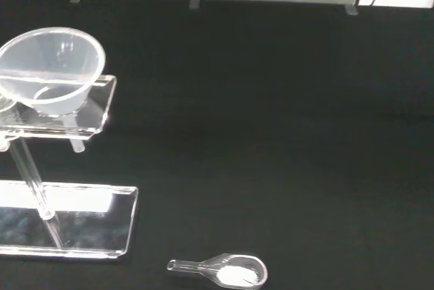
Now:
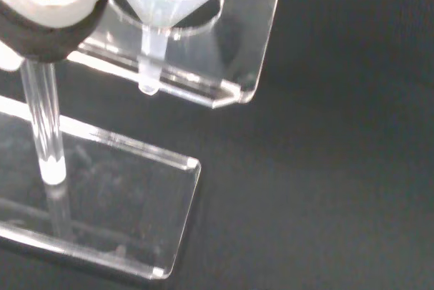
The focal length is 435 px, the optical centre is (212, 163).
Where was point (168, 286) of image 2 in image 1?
[125, 261]
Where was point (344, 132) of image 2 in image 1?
[236, 146]
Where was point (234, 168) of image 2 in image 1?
[161, 185]
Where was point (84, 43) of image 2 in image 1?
[25, 129]
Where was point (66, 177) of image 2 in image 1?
[55, 214]
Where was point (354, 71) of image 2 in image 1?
[241, 106]
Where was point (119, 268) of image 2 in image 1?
[93, 256]
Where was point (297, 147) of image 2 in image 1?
[203, 163]
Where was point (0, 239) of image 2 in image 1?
[21, 255]
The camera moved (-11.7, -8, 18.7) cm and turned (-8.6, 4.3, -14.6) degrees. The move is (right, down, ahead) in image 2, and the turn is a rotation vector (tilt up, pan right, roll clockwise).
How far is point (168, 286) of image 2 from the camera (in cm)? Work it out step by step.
Same point in image 1: (125, 261)
Lens distortion: small
Corrected for the turn = (125, 261) rotated by (8.6, -4.3, 14.6) degrees = (79, 167)
Parallax in y = 167 - 286 = -119 px
Pixels from centre = 167 - 163 = 4 px
Depth = (focal length × move down - pixels from centre × move ahead) / parallax = (435 × (-8) - 4 × 18.7) / (-119) = (-3480 - 74.8) / (-119) = -3554.8 / (-119) = 29.9 cm
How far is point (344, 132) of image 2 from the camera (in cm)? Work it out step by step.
Same point in image 1: (236, 146)
Lens distortion: small
Corrected for the turn = (236, 146) rotated by (8.6, -4.3, 14.6) degrees = (216, 83)
Parallax in x = 216 - 344 = -128 px
Pixels from centre = 216 - 212 = 4 px
Depth = (focal length × move right - pixels from centre × move ahead) / parallax = (435 × (-11.7) - 4 × 18.7) / (-128) = (-5089.5 - 74.8) / (-128) = -5164.3 / (-128) = 40.3 cm
